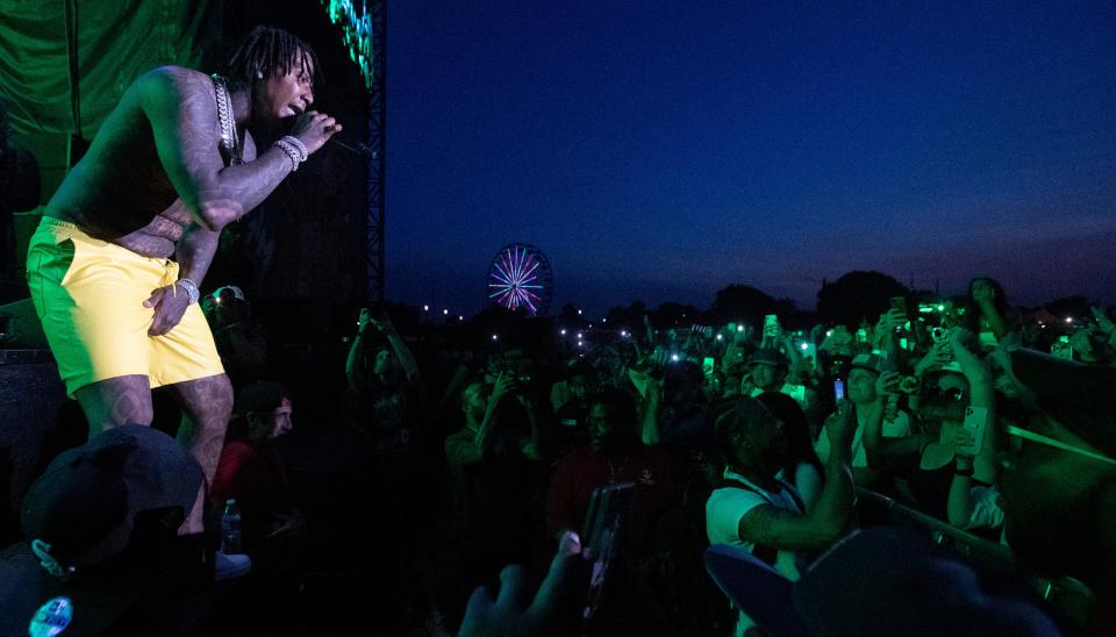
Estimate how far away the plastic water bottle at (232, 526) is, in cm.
318.9
